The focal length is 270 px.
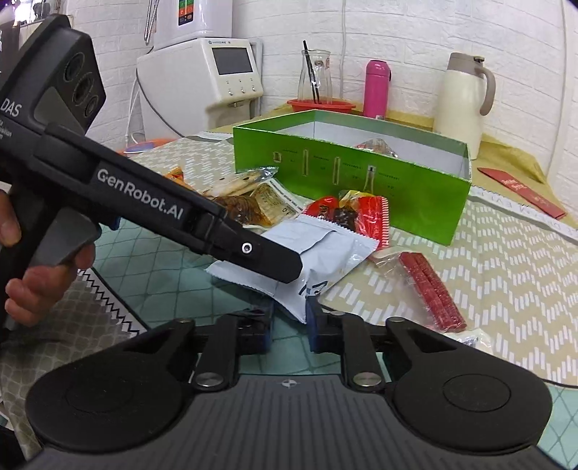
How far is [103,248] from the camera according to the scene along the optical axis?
215 millimetres

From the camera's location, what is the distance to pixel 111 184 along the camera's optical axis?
0.073 metres

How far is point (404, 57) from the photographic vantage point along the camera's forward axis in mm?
570

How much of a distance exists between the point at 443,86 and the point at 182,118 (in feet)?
2.524

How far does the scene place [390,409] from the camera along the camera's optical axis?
45 mm

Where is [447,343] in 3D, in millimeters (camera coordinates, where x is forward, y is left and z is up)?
(64, -46, -32)

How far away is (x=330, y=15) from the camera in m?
0.596

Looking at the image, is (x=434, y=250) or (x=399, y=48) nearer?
(x=434, y=250)

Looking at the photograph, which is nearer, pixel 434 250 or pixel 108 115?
pixel 434 250

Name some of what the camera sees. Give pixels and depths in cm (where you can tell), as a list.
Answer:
- white snack packet (325,249): 16.1 cm
- white appliance (205,79): 65.3 cm
- green box (361,188): 25.2 cm
- red envelope (520,188)

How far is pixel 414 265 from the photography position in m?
0.179

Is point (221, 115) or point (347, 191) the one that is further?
point (221, 115)

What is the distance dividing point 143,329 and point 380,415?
0.155 m

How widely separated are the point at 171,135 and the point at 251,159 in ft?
2.251

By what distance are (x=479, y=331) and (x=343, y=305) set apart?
100 millimetres

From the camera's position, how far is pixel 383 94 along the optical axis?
23.35 inches

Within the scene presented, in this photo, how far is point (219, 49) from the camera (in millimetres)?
642

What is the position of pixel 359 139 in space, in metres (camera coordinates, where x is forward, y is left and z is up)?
(0.429, -0.120, 0.161)
